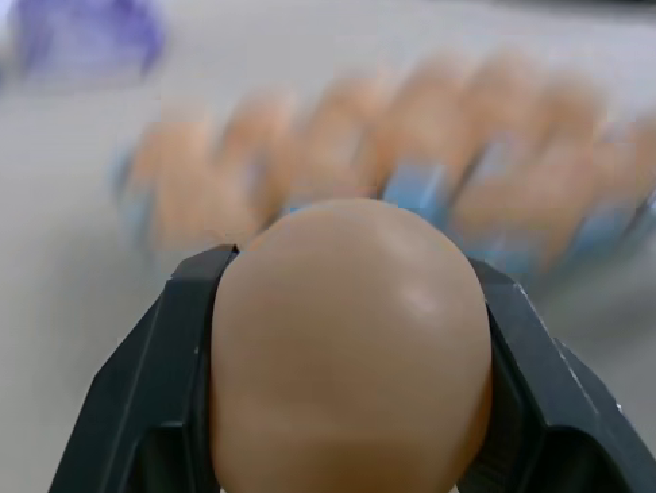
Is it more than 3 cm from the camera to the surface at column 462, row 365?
yes
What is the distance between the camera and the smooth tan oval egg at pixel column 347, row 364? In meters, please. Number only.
0.062
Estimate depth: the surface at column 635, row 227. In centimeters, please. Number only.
20.2
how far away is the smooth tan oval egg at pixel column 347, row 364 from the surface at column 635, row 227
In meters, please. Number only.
0.180
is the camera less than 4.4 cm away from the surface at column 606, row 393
no
